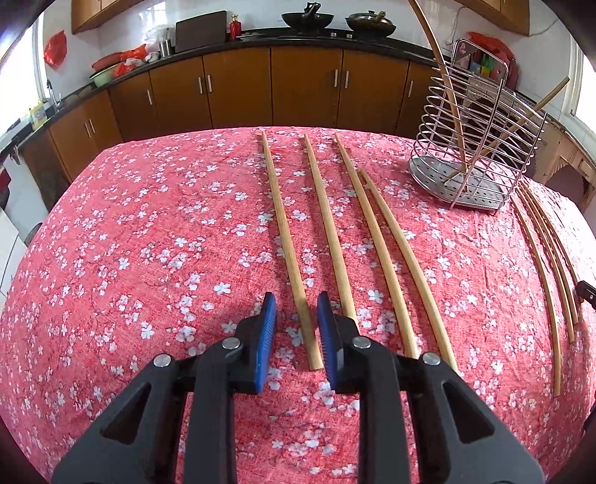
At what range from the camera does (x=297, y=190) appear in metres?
0.195

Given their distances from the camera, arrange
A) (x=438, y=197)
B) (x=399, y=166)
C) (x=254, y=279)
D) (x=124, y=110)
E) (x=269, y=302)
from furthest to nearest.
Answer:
1. (x=124, y=110)
2. (x=399, y=166)
3. (x=438, y=197)
4. (x=254, y=279)
5. (x=269, y=302)

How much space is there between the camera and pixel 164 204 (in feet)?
0.604

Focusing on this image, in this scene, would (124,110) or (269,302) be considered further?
(124,110)

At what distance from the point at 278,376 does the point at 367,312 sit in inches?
2.45

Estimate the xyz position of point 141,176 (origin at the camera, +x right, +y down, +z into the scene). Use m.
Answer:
(-0.183, -0.077, 0.218)

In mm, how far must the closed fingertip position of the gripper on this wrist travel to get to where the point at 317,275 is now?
22

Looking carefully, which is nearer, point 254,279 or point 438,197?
point 254,279

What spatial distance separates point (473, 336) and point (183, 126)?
1.588 m

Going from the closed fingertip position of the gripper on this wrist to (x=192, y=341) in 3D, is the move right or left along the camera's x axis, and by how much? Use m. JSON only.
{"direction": "left", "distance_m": 0.059}

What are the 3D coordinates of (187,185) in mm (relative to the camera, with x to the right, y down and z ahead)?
(-107, -54, 201)

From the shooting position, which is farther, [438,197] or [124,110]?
[124,110]

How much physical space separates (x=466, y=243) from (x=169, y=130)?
63.53 inches

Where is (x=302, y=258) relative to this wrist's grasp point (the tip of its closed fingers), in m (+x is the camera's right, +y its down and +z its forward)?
(0.003, -0.024, 0.020)

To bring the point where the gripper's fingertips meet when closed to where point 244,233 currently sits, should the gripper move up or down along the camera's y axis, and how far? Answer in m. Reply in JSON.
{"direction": "up", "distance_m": 0.041}

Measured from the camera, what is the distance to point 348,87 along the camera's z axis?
102.3 cm

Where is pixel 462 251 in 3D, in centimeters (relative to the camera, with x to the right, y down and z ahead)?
(13.7, 0.8, 15.5)

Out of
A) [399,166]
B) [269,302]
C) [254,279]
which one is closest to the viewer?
[269,302]

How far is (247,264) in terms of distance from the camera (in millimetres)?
146

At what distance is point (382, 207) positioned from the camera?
0.582 feet

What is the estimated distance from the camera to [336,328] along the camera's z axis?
83 millimetres

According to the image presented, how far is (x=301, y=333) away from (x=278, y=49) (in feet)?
4.194

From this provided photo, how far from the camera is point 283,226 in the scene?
0.161 m

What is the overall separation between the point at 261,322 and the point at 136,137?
1775 millimetres

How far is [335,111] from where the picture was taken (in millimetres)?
1148

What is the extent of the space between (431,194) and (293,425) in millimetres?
224

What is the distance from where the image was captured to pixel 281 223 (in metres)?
0.163
